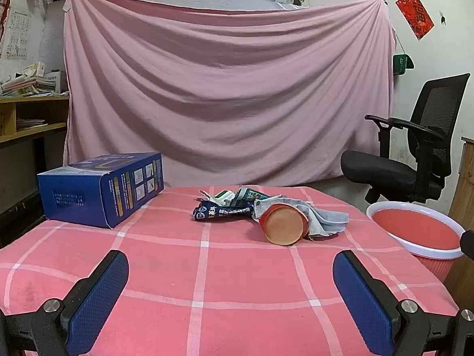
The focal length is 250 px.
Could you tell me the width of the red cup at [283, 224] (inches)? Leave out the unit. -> 2.1
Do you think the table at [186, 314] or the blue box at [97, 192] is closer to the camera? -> table
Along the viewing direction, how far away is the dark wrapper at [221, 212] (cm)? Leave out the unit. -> 35.5
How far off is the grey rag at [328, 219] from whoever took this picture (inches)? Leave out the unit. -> 13.5
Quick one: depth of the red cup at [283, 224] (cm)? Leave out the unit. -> 28.5
